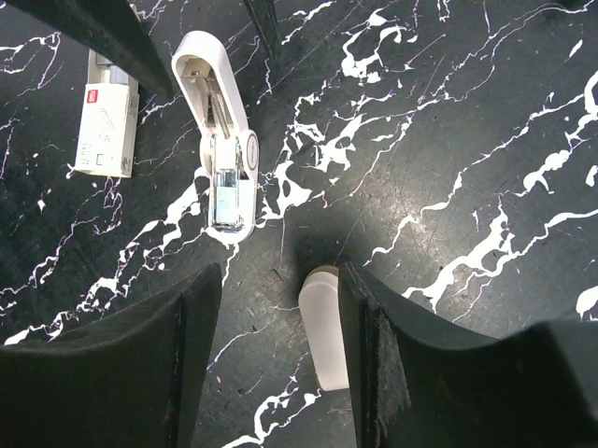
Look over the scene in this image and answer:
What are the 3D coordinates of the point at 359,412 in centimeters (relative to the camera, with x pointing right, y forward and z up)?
(1.9, 11.6, -5.9)

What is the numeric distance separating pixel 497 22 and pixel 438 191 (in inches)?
3.90

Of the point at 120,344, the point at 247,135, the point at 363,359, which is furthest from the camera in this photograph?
the point at 247,135

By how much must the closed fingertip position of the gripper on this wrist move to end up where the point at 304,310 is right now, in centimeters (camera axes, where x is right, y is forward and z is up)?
(1.0, 3.0, -2.4)

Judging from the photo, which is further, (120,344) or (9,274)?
(9,274)

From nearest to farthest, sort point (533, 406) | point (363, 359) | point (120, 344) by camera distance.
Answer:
point (533, 406) → point (120, 344) → point (363, 359)

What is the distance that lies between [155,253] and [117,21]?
13.3 cm

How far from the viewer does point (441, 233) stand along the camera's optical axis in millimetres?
207

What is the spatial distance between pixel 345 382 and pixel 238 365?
75 mm

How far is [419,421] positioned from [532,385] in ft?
0.114

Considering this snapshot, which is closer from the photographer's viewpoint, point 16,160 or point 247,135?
point 247,135

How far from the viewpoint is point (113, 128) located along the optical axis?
0.219 m

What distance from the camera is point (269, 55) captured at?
0.223 metres

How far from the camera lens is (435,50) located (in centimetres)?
20.8

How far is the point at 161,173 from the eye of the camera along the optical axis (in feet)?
0.770

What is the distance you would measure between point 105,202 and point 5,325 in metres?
0.115

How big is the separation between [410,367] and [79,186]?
0.818 feet

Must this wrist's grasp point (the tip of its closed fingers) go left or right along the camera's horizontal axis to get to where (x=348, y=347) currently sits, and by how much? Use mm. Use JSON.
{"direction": "right", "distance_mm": 27}

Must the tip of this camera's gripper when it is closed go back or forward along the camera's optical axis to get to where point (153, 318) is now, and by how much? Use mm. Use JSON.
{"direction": "back", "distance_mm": 64}

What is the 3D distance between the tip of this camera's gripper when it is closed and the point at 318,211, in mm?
76

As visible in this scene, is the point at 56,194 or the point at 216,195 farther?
the point at 56,194

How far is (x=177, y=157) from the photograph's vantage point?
9.17 inches

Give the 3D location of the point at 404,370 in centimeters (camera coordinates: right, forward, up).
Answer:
(2.1, 7.2, -2.8)

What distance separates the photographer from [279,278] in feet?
0.728

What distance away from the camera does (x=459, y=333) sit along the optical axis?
0.075 m

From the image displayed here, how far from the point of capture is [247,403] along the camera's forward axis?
225 mm

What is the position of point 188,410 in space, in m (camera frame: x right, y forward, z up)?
(-0.032, 0.106, -0.053)
